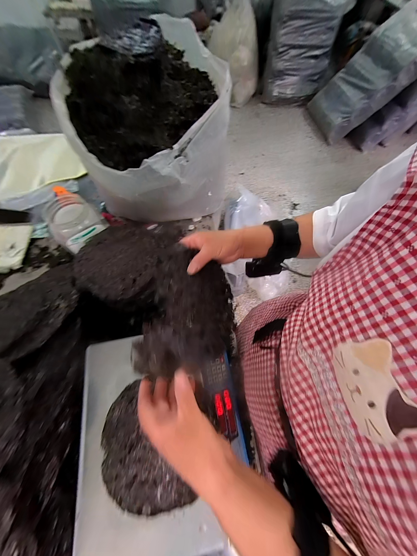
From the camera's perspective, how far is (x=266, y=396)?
297 millimetres

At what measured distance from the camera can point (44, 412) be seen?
32.5cm

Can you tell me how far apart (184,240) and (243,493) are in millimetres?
308

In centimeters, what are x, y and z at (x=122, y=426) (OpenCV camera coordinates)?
(-15.0, 25.8, 32.7)

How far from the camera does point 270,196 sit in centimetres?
185.0

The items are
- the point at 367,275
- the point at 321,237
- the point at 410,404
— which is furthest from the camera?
the point at 321,237

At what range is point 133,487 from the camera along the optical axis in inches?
11.66

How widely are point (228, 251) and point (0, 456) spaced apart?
398 millimetres

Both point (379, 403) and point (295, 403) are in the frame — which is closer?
point (379, 403)

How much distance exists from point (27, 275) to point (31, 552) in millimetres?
668

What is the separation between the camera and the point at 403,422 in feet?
0.401

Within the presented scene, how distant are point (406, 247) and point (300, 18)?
2813 mm

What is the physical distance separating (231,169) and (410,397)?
7.205 ft

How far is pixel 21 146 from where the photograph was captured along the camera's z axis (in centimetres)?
108.4

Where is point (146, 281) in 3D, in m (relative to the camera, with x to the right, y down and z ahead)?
(-0.156, 0.010, 0.469)

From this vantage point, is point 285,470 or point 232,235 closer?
point 285,470

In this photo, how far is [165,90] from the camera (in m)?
0.608

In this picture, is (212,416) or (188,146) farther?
(188,146)

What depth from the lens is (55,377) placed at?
13.91 inches

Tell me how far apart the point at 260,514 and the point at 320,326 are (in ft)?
0.585

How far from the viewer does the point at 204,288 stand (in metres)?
0.311

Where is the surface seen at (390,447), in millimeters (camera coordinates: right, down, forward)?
(121, 113, 125)

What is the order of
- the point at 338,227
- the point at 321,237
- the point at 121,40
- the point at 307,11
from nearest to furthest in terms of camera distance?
the point at 338,227, the point at 321,237, the point at 121,40, the point at 307,11
